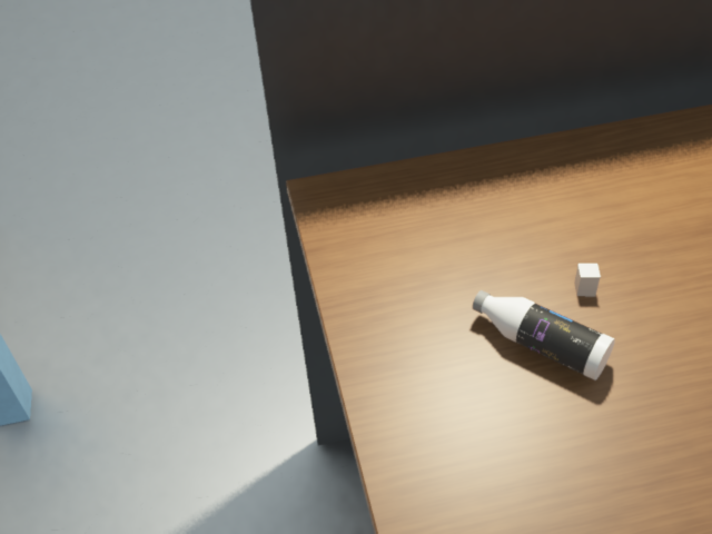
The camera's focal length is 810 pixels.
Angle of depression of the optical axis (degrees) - 46 degrees
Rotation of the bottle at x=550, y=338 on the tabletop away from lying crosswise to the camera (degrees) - 36 degrees
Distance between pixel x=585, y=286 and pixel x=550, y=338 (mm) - 140 millimeters
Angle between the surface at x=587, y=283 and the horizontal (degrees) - 89 degrees
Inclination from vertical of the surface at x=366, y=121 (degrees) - 0 degrees
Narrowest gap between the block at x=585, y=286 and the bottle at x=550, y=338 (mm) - 80 millimeters
